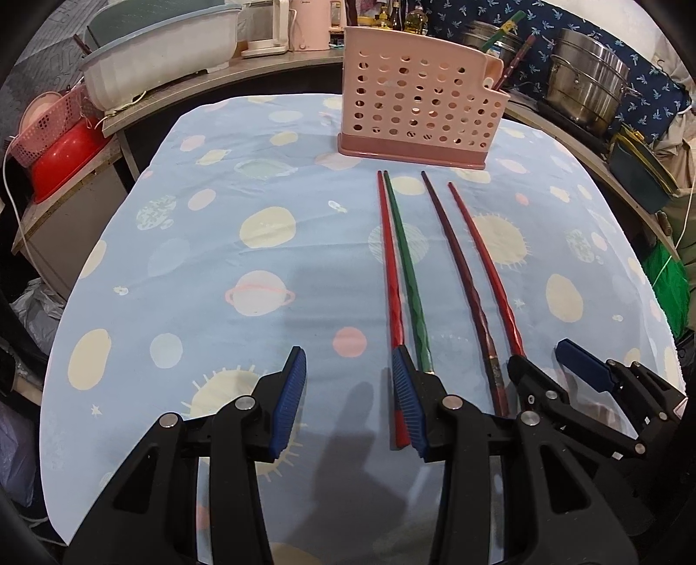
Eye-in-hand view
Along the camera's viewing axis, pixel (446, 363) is 14.7 cm out.
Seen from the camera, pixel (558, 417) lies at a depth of 8.0 cm.
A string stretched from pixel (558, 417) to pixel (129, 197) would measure 42.0 cm.
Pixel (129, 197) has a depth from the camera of 23.0 cm.
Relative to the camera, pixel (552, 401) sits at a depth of 8.9 cm.
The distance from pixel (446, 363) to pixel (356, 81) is 25.2 cm.
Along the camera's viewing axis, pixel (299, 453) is 11.4 cm out.
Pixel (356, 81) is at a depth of 20.4 cm.
